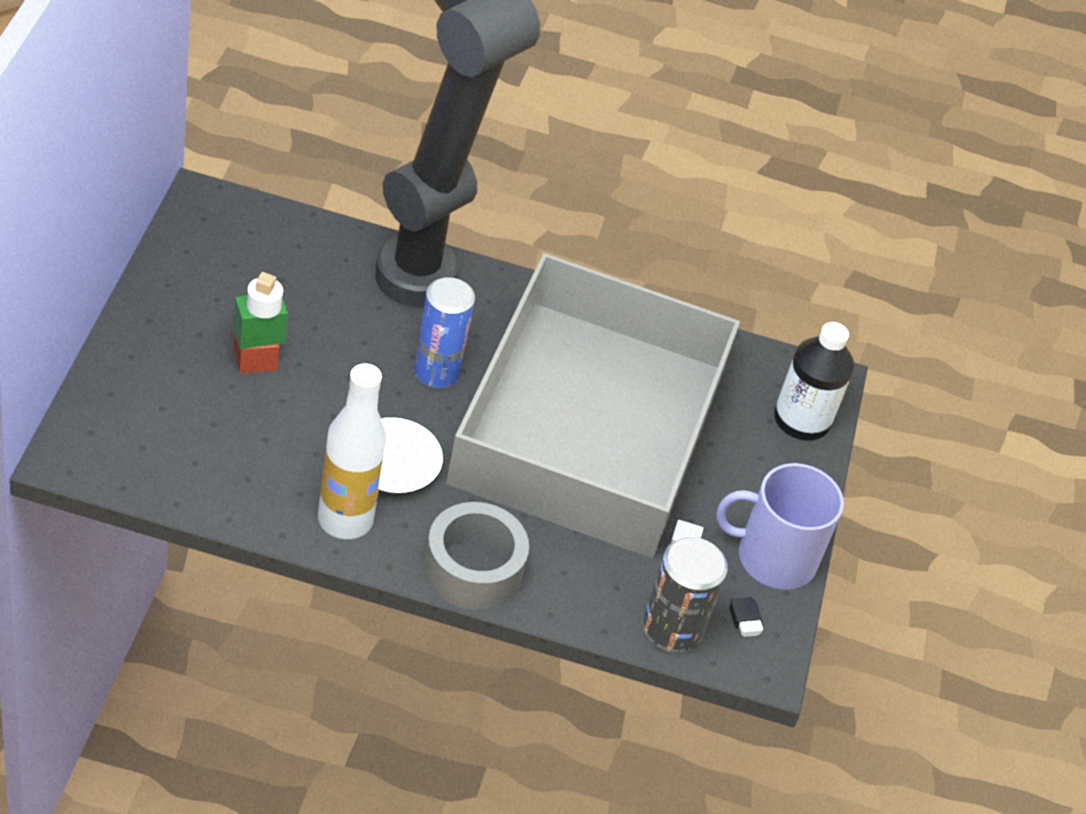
straight-line distance the bottle at <815, 384> to the mug at <778, 540>: 0.22 m
straight-line distance the bin at <593, 404> to pixel <638, 170>: 1.60 m
straight-line distance pixel <432, 542> to pixel <601, 399>: 0.33 m
straight-line distance the can at <684, 594> to pixel <352, 506>: 0.36 m
